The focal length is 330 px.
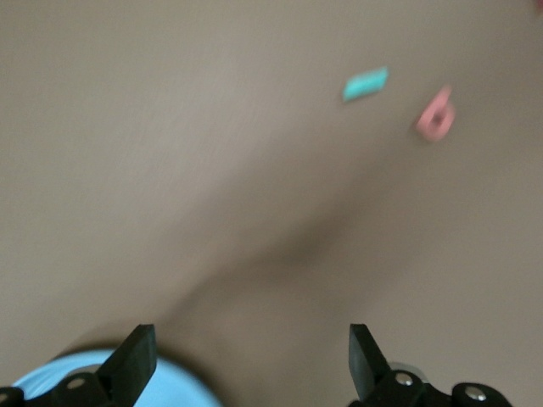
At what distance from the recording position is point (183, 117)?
0.247 metres

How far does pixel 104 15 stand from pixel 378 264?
0.927 ft

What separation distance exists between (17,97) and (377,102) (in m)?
0.268

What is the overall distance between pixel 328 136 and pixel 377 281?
129mm

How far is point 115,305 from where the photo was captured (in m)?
0.262

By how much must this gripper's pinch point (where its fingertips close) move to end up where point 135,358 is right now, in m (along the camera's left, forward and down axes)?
(0.044, -0.036, -0.003)

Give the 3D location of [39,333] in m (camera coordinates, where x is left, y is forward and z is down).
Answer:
(0.187, 0.259, 0.101)

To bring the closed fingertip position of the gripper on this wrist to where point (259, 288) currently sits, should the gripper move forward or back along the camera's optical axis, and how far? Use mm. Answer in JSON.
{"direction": "forward", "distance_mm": 106}

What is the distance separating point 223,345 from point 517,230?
0.892 feet

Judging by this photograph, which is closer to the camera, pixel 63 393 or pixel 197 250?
pixel 63 393

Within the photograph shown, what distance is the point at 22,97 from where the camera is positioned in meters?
0.235

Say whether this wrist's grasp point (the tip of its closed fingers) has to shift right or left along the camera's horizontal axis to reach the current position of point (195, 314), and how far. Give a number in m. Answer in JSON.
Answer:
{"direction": "left", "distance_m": 0.054}

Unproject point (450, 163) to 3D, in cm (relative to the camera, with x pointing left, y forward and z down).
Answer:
(-14.6, 27.1, -3.6)

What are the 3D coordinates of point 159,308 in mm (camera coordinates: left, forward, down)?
(92, 265, 82)

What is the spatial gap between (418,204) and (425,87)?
0.094 m

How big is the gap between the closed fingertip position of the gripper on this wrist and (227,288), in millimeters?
108

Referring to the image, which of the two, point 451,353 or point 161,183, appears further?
point 451,353

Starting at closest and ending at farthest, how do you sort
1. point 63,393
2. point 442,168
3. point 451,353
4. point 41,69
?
point 63,393
point 41,69
point 442,168
point 451,353

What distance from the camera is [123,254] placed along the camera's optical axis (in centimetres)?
25.7

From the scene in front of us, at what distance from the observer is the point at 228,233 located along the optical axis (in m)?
0.262

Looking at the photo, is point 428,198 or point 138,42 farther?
point 428,198

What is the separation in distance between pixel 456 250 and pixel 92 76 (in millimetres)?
321

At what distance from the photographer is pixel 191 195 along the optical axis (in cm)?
25.6

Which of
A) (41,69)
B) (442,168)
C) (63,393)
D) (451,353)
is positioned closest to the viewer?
(63,393)

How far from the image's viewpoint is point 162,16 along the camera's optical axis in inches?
9.27

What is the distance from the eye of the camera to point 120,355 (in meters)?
0.121

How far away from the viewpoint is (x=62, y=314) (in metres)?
0.259
